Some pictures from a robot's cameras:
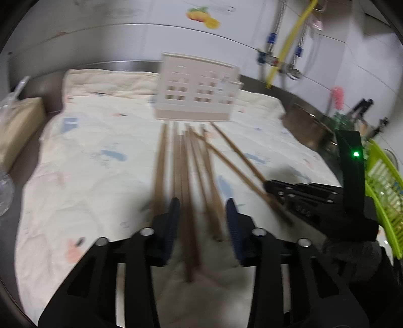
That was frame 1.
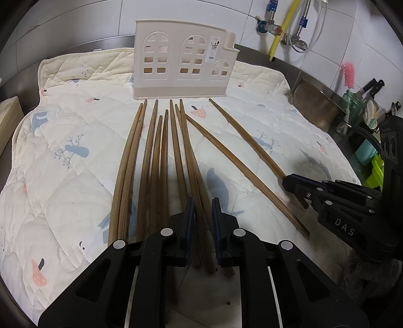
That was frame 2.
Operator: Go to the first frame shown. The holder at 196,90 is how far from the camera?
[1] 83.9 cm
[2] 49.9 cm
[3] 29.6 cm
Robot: 3
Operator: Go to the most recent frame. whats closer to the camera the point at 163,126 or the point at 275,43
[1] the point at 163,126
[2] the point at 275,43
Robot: 1
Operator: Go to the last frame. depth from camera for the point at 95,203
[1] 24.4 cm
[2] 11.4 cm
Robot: 2
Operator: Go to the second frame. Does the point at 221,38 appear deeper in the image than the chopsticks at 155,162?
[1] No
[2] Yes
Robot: 2
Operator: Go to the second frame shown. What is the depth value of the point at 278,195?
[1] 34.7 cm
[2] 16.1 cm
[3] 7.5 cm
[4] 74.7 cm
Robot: 2
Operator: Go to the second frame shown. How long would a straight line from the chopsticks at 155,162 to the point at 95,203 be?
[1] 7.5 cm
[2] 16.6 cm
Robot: 1
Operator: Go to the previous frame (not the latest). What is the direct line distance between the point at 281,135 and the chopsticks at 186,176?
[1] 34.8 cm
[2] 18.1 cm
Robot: 1
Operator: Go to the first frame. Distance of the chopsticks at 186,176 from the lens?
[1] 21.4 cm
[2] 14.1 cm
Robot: 1
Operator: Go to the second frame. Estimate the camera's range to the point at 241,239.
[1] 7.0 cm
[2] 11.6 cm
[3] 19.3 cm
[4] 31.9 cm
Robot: 1
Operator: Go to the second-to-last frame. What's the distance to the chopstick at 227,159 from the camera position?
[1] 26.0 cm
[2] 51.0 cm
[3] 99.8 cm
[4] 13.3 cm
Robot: 1
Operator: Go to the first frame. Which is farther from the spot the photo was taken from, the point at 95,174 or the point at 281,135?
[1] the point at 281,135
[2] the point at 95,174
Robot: 1
